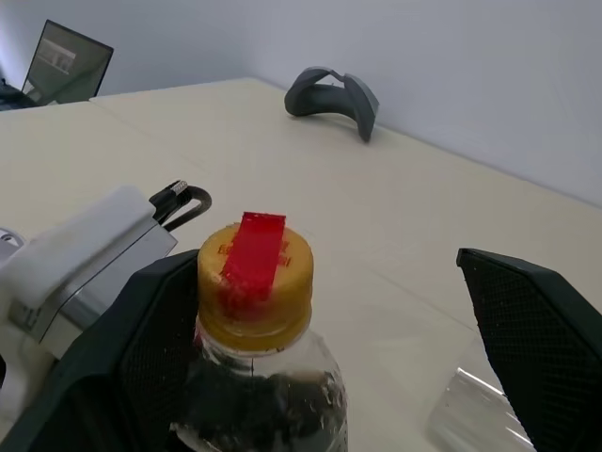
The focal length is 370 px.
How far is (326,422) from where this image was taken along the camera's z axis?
10.4 centimetres

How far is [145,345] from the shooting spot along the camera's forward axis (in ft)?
0.208

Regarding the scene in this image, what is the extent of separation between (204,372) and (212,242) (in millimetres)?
37

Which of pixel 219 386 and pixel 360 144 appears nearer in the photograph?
pixel 219 386

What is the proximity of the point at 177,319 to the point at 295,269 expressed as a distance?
0.028 metres

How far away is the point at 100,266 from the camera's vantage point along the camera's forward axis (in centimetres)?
10.3

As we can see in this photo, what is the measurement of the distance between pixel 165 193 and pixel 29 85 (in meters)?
1.046

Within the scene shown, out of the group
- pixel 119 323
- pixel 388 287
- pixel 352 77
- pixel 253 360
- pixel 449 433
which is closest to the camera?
pixel 119 323

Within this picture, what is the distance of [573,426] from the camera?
0.201 feet

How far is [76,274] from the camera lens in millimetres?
97

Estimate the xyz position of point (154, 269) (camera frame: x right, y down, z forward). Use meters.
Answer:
(-0.029, 0.009, 0.077)

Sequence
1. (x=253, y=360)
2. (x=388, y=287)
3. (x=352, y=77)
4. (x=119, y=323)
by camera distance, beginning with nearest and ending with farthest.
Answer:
(x=119, y=323) < (x=253, y=360) < (x=388, y=287) < (x=352, y=77)

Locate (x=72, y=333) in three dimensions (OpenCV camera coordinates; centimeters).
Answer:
(-5.9, 2.9, 9.7)

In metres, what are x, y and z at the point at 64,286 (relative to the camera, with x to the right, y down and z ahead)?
(-0.060, 0.016, 0.095)

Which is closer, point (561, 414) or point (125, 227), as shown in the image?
point (561, 414)

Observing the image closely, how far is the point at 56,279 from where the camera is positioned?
0.092 metres

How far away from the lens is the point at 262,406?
9.5 centimetres

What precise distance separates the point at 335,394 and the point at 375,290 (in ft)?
0.812

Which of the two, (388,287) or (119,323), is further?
(388,287)

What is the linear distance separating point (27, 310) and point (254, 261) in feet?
0.205

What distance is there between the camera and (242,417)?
0.312 feet

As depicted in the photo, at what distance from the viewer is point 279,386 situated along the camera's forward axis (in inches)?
3.80
